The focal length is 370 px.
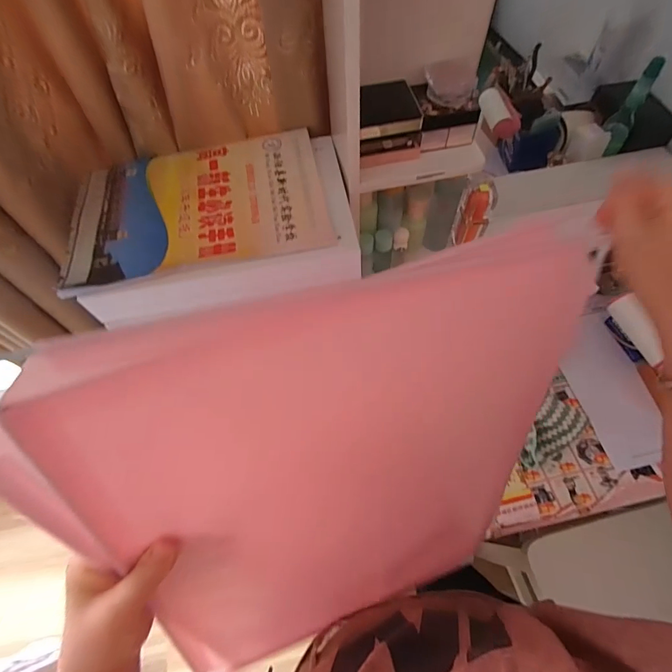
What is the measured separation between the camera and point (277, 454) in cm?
31.2

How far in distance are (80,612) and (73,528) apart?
57mm

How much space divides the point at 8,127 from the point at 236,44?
0.755 feet

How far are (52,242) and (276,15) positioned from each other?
33.0 centimetres

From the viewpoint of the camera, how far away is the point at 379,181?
425 mm

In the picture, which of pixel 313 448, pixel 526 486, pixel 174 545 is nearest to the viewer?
pixel 174 545

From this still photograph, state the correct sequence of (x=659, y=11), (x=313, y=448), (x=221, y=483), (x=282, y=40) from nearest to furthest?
(x=221, y=483)
(x=313, y=448)
(x=282, y=40)
(x=659, y=11)

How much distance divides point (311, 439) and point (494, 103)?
2.614ft

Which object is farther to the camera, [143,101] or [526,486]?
[526,486]

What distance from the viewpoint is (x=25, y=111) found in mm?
356

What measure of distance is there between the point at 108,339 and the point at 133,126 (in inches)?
14.56

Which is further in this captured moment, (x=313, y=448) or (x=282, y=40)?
(x=282, y=40)

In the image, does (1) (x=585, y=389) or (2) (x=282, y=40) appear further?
(1) (x=585, y=389)

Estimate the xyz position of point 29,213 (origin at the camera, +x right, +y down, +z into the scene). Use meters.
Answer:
(-0.308, -0.124, 0.375)

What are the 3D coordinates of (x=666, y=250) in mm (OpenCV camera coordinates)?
(205, -53, 231)

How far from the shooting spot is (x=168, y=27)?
1.089ft

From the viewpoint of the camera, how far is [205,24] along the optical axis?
356 mm

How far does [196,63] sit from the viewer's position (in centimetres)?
37.3

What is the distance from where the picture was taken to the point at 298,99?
1.438ft

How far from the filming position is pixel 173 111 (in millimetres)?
420

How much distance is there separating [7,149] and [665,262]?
1.744ft

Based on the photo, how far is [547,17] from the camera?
95.7 centimetres

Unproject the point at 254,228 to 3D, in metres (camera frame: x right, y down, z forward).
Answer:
(-0.088, -0.116, 0.401)
